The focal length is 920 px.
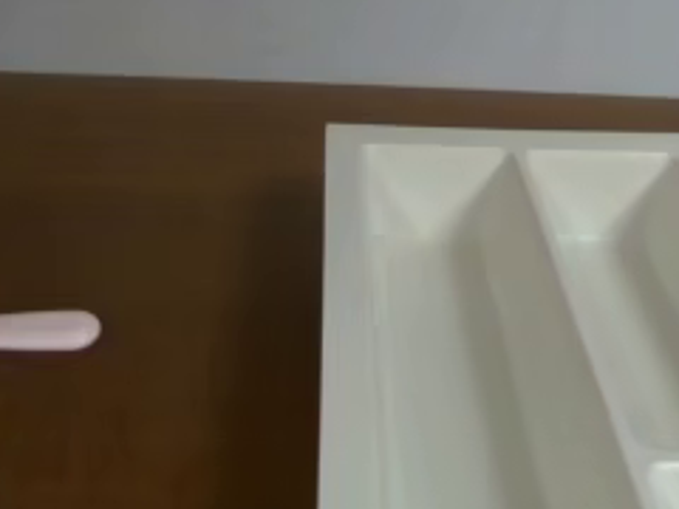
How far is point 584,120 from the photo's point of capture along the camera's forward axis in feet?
1.92

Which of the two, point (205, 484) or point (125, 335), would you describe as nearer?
point (205, 484)

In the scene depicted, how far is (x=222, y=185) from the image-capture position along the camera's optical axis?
0.50 meters

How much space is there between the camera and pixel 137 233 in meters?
0.45

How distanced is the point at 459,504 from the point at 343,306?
0.08 metres

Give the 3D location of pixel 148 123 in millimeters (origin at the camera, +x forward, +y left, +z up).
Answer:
(556, 113, 79)

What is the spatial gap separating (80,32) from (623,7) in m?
0.36

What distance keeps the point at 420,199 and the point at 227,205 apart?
10.1 centimetres

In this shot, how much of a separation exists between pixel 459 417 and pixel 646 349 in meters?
0.09

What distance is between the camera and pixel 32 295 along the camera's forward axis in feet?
1.34

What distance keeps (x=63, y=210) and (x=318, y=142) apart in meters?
0.15

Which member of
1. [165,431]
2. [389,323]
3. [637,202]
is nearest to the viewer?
[165,431]

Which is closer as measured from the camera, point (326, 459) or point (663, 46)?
point (326, 459)

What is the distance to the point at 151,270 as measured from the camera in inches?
16.87

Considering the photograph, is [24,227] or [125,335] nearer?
[125,335]

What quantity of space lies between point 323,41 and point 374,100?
2.12 inches

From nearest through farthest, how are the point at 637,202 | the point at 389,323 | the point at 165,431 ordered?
the point at 165,431 < the point at 389,323 < the point at 637,202

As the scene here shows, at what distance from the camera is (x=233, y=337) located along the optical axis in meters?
0.39

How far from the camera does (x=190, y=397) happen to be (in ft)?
1.18

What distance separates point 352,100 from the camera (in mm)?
594

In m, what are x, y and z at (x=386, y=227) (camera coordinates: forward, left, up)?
(0.458, -0.024, 0.014)

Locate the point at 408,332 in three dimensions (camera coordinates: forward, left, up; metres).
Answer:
(0.412, -0.032, -0.034)

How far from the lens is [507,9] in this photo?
59.1cm
